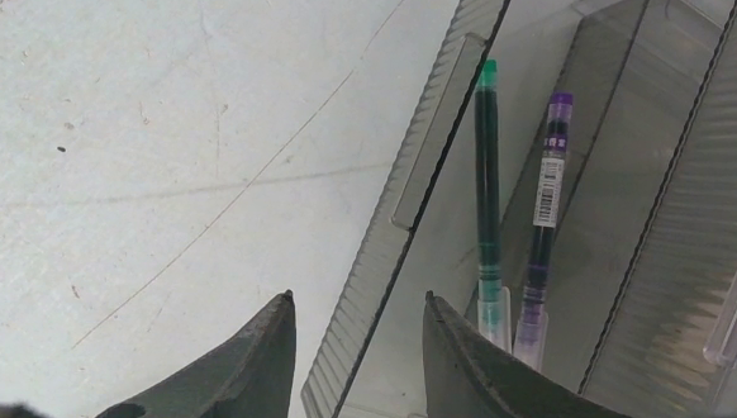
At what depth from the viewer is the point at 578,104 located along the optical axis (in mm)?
275

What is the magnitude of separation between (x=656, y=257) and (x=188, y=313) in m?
0.208

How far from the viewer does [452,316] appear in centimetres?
12.3

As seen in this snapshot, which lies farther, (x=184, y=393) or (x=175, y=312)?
(x=175, y=312)

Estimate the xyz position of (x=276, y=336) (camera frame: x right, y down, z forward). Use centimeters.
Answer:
(-1.9, 2.6, 11.0)

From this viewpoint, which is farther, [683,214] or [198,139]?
[198,139]

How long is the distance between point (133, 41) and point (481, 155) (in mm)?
165

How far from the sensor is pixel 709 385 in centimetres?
15.6

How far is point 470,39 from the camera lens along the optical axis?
0.187 m

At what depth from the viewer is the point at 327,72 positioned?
278 mm

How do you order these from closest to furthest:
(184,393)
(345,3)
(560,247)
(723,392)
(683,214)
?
(184,393), (723,392), (683,214), (560,247), (345,3)

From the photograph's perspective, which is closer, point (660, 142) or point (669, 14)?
point (660, 142)

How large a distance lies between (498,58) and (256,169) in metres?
0.144

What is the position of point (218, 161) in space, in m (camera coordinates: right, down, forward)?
(-0.073, -0.023, 0.266)

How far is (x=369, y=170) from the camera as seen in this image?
11.31 inches

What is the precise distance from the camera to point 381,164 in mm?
289

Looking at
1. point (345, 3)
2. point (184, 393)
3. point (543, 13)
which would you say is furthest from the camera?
point (543, 13)

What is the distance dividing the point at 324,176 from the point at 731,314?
0.185m

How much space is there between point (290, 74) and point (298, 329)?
13.0 centimetres

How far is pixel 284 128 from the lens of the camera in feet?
0.898

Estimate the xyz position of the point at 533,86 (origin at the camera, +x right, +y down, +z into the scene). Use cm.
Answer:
(9.2, -6.8, 31.0)

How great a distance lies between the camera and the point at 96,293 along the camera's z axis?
25.5cm

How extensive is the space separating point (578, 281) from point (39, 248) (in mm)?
240
